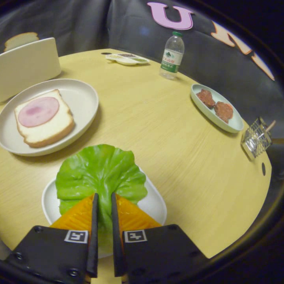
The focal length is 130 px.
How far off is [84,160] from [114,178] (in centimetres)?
4.4

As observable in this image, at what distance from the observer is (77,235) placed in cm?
5.3

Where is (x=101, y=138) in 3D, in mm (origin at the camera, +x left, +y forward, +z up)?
(67, 207, 7)

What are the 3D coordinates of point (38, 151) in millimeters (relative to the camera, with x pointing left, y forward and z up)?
(136, 132, -13)

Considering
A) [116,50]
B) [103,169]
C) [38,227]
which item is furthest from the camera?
[116,50]

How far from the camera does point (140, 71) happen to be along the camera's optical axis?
1.308 feet

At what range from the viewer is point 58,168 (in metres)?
0.16

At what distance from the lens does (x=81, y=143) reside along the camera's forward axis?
7.51 inches

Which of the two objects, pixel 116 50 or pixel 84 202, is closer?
pixel 84 202

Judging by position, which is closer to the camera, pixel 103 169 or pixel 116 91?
pixel 103 169

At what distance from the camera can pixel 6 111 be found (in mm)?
144

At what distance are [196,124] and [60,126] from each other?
0.28 metres

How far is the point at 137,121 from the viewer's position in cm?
24.6

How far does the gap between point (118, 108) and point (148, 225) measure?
241 millimetres

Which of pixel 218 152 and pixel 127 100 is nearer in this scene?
pixel 218 152

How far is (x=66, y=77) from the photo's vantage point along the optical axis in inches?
11.99

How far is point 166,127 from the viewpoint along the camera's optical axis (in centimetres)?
25.2

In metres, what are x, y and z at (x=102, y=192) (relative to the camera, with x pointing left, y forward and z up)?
(0.041, 0.126, -0.064)

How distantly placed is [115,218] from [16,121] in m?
0.23

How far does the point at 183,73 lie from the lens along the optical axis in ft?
1.91

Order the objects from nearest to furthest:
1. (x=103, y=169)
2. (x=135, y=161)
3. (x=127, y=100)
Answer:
(x=103, y=169) → (x=135, y=161) → (x=127, y=100)

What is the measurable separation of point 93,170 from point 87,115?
0.12 meters

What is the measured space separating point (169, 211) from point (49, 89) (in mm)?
366
